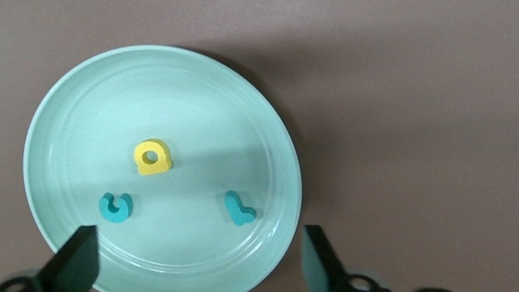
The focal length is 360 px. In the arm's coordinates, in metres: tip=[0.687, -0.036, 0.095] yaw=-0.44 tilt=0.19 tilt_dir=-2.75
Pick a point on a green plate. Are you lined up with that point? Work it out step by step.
Green plate: at (64, 108)
Going straight down, the gripper lands at: (227, 154)
Gap right in the image ≈ -0.115 m
Gap up in the image ≈ 0.035 m
Image right, in the arm's axes = (cos(yaw), sin(yaw)) = (cos(-0.44), sin(-0.44)) = (0.905, -0.426)
Image up, in the arm's axes = (-sin(yaw), cos(yaw)) = (0.426, 0.905)
Move = gap right · image right + gap up · image up = -0.115 · (0.905, -0.426) + 0.035 · (0.426, 0.905) = (-0.089, 0.081) m
Target = tip + move = (0.687, -0.036) + (-0.089, 0.081) = (0.598, 0.045) m
Length of the move = √((-0.089)² + 0.081²) = 0.120 m
Lined up (within 0.02 m)? 0.120 ≥ 0.02, so no
